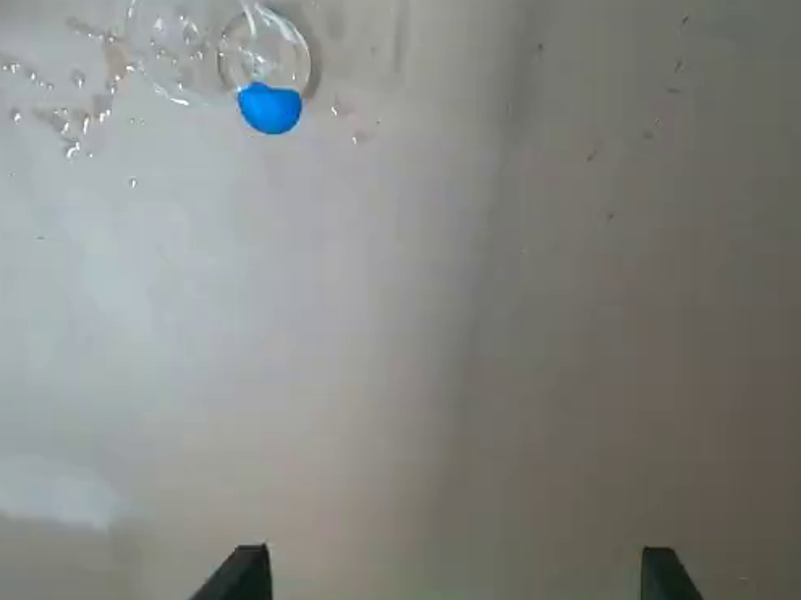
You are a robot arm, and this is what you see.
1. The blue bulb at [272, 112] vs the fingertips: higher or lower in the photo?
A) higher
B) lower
A
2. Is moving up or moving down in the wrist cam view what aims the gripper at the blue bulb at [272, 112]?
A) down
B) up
B
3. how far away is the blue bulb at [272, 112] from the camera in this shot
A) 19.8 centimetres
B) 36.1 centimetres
B
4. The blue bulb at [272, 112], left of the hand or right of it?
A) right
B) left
B
